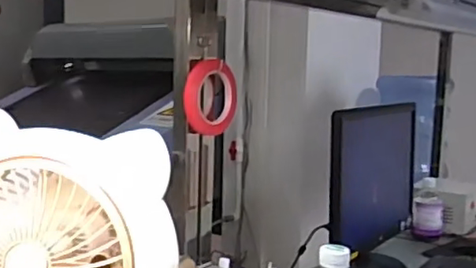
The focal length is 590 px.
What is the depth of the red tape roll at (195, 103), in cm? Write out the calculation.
Endpoints: (210, 58), (210, 136)
Physical size ≈ 12.0 cm
Size in the image = 136 − 58 = 78 px
Depth = focal length × physical size ÷ size in the image = 590 × 12.0 ÷ 78 = 90.8 cm
